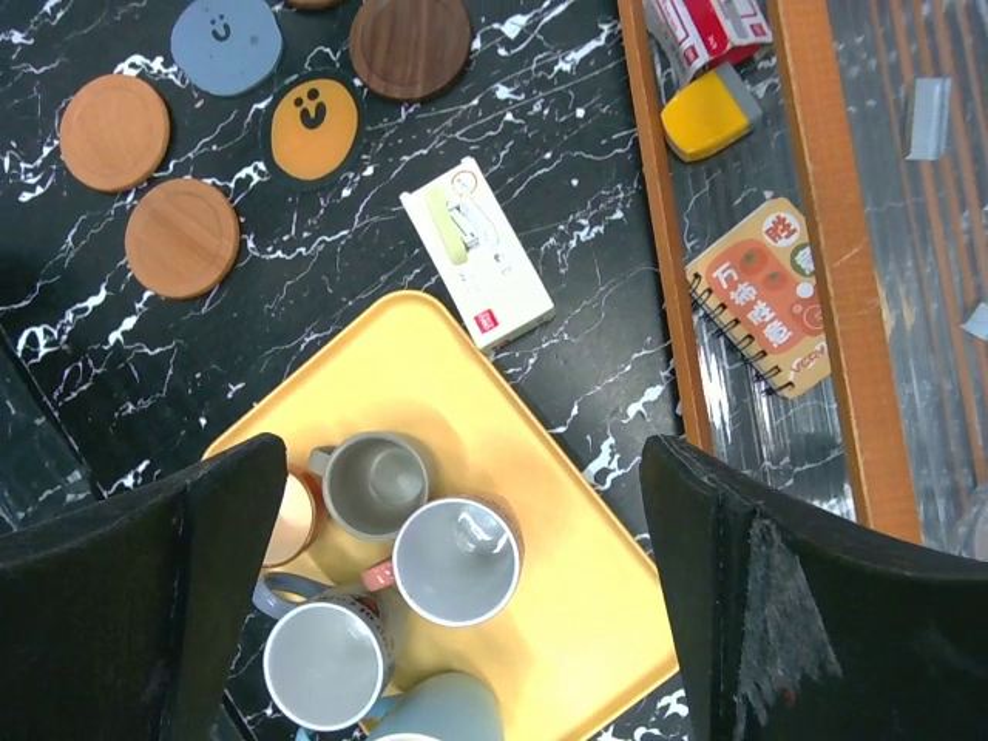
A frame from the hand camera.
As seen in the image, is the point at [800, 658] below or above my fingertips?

below

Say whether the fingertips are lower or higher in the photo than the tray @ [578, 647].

higher

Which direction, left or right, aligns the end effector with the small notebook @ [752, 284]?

right

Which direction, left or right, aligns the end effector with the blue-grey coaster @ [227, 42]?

left

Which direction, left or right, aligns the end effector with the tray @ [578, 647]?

right

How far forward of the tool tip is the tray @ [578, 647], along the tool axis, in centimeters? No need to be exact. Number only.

3

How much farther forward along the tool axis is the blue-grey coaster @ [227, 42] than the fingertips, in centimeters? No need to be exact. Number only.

40

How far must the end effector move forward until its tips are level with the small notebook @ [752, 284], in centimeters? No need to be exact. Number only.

20

